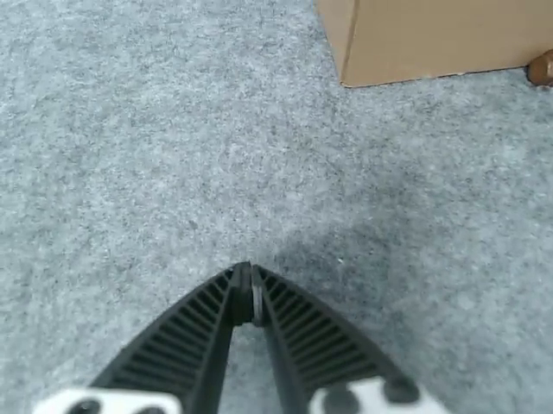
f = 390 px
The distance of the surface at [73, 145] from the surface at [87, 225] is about 46 millimetres.
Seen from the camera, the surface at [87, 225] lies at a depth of 183 millimetres.
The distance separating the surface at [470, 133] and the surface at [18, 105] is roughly 241 millimetres.
